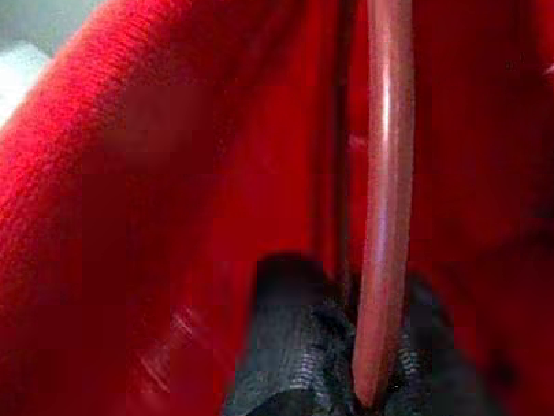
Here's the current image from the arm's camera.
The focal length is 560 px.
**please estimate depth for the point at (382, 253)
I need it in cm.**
Approx. 6.3 cm.

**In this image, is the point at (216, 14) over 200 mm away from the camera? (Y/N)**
N.

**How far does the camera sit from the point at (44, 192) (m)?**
Approx. 0.069 m.

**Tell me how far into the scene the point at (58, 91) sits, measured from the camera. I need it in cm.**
Approx. 6.8 cm.

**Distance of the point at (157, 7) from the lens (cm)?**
Approx. 7.0 cm.

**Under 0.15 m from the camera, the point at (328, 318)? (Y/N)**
Y.

